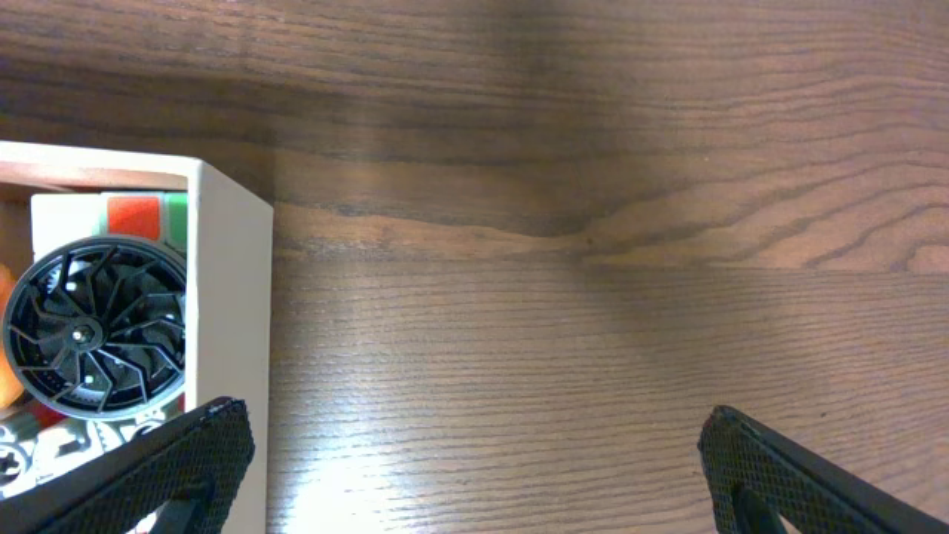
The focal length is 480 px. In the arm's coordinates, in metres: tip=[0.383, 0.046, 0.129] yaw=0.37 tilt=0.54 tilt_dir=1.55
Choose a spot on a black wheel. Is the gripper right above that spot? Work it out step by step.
Black wheel: pixel (94, 318)
Spot straight below the gripper: (405, 357)
Gap right in the image ≈ -0.093 m
Gap up in the image ≈ 0.022 m
Image right, in the arm's axes = (cos(yaw), sin(yaw)) = (cos(0.37), sin(0.37)) = (0.932, 0.362)
Image up, in the arm's axes = (-sin(yaw), cos(yaw)) = (-0.362, 0.932)
Move = gap right × image right + gap up × image up = -0.093 × (0.932, 0.362) + 0.022 × (-0.362, 0.932) = (-0.095, -0.013) m
Goal = tip + move = (0.383, 0.046) + (-0.095, -0.013) = (0.288, 0.033) m
Length of the move = √((-0.095)² + (-0.013)²) = 0.096 m
Lined up (within 0.02 m)? 0.096 ≥ 0.02, so no
